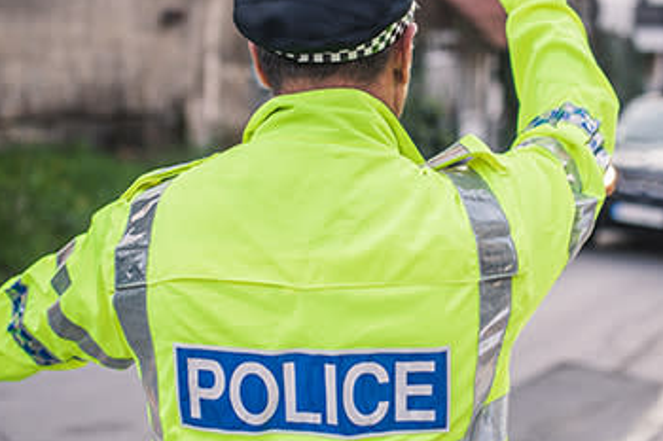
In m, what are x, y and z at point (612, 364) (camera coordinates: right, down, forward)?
(1.94, 1.00, 6.03)

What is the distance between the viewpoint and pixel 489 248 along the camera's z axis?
138 cm

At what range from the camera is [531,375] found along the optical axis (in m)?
5.77

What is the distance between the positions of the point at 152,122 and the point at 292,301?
11.1m

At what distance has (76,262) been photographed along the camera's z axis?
154 centimetres

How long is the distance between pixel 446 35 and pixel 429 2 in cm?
84

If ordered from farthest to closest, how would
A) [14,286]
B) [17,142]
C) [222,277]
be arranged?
[17,142] > [14,286] > [222,277]

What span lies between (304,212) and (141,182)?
351 mm

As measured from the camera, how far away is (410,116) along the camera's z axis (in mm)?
13469

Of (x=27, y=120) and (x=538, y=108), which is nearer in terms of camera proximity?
(x=538, y=108)

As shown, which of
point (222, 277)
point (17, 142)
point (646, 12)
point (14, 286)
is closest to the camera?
point (222, 277)

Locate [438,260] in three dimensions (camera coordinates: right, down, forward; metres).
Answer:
(0.16, 0.06, 1.34)

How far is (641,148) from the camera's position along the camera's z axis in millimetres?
10193

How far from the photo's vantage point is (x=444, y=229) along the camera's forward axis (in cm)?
135

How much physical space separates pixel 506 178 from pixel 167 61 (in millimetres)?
11207

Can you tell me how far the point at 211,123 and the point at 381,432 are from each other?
11.6 meters

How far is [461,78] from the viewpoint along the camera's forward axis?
20.2 m

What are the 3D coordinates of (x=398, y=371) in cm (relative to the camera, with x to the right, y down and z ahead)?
(10, 23, 138)

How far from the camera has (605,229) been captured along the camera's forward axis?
33.4 ft

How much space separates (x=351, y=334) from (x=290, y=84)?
16.5 inches

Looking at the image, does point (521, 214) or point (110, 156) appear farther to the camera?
point (110, 156)

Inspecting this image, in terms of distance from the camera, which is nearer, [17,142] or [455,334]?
[455,334]

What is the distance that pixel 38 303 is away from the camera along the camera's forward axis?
5.19 ft
